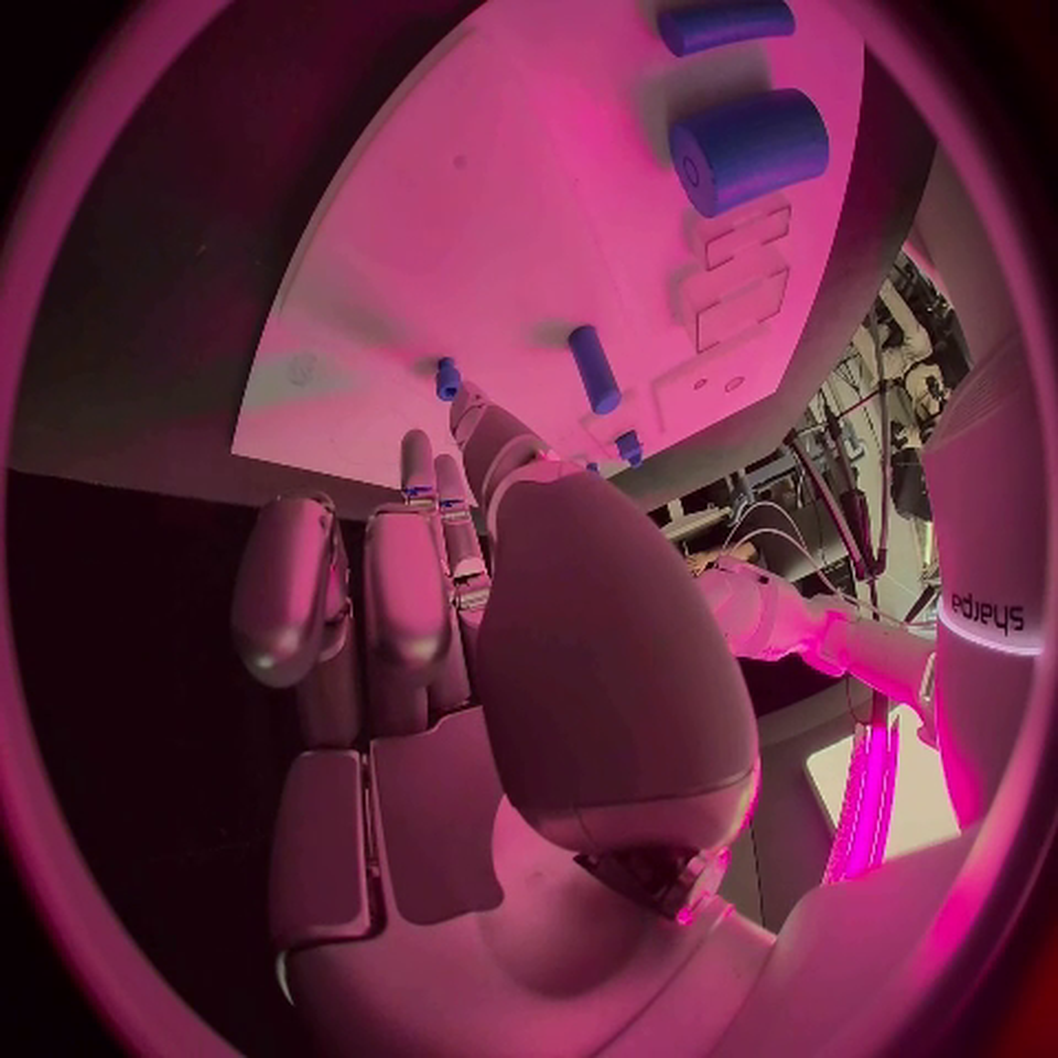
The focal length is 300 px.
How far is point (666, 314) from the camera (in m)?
0.155
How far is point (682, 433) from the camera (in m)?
0.319
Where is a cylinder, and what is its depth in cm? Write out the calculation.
Position in the image: (585, 347)
Opposite edges: (578, 327), (609, 412)
Size in pixels = √((609 − 578)² + (412 − 327)²) = 90 px
Actual size ≈ 4.2 cm
Distance = focal length × actual size ÷ size in pixels = 300 × 4.2 ÷ 90 = 14.0 cm
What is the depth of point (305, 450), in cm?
17.3
